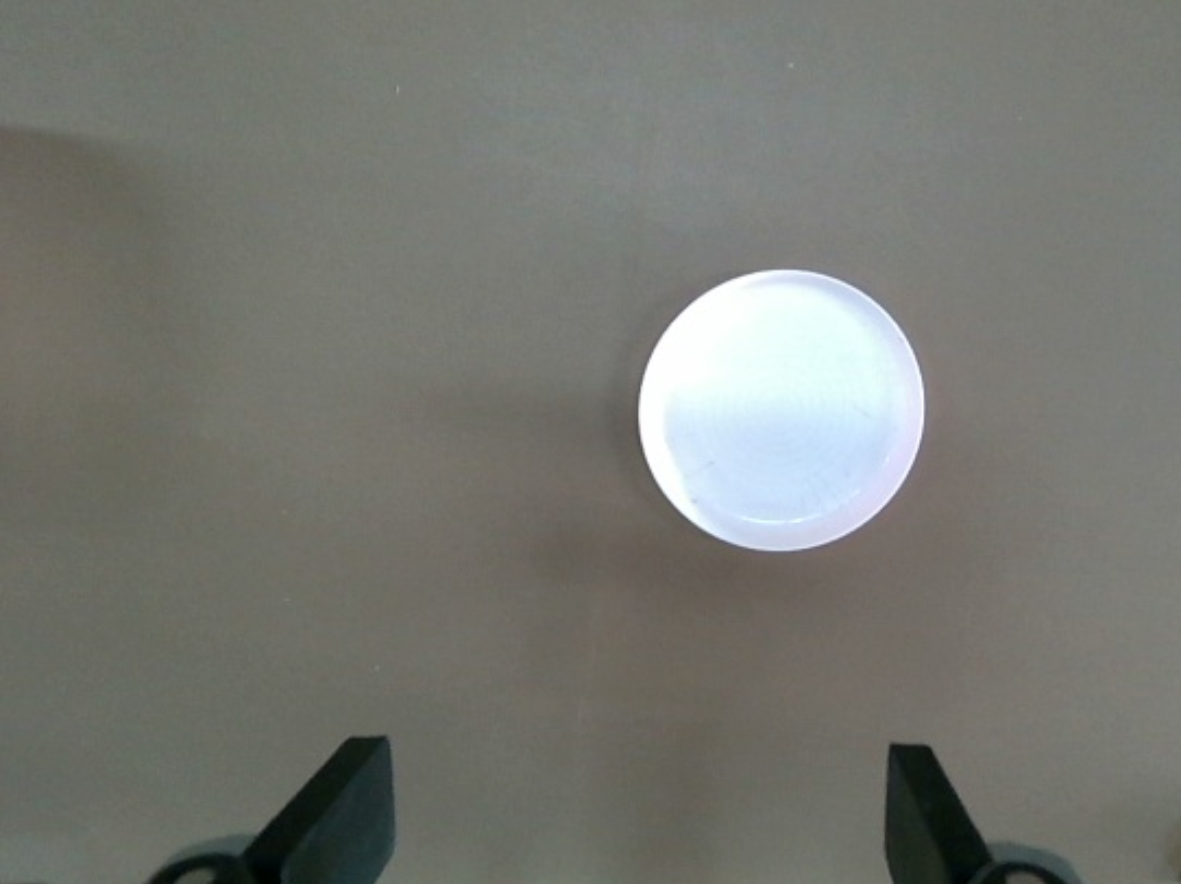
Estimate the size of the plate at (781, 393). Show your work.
True span ≈ 18.6 cm
Opposite edges: (639, 410), (924, 410)
Span in the image = 924 - 639 = 285 px
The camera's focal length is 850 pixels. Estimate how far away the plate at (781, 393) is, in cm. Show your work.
Distance from the camera = focal length · true span / span in the image = 850 · 18.6 / 285 = 55.5 cm
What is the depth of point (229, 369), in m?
0.548
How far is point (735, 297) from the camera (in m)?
0.536
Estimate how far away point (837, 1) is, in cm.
50.4
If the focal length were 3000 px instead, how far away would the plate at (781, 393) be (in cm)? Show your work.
Distance from the camera = focal length · true span / span in the image = 3000 · 18.6 / 285 = 195.8 cm
